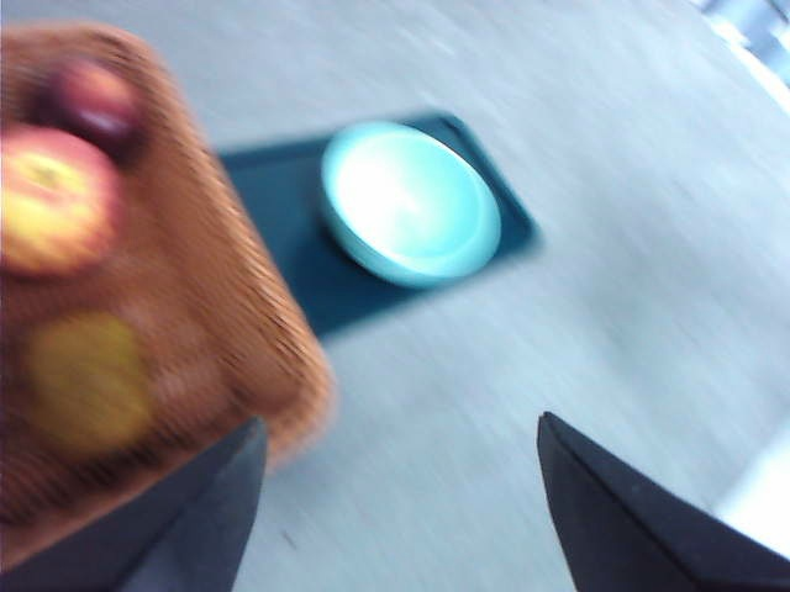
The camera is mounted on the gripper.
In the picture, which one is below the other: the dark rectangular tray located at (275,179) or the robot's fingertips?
The robot's fingertips appear below the dark rectangular tray located at (275,179) in the picture.
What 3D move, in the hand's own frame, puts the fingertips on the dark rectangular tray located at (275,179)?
Approximately 9.7 cm left, 0.7 cm up and 31.7 cm forward.
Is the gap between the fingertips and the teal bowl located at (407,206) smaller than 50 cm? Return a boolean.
true
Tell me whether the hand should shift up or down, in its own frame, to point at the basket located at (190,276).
For pointing at the basket located at (190,276), the required vertical shift in gripper coordinates is down.
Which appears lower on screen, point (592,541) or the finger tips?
Point (592,541) is lower in the image.
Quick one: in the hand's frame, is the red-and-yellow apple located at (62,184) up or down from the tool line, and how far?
In gripper coordinates, the vertical correction needed to align with the red-and-yellow apple located at (62,184) is 2.6 cm up.
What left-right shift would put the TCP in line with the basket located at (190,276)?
Roughly 12.9 cm left for the basket located at (190,276).
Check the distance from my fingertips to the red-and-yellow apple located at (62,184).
About 24.0 cm from the red-and-yellow apple located at (62,184).
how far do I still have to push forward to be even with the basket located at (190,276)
About 21.4 cm.
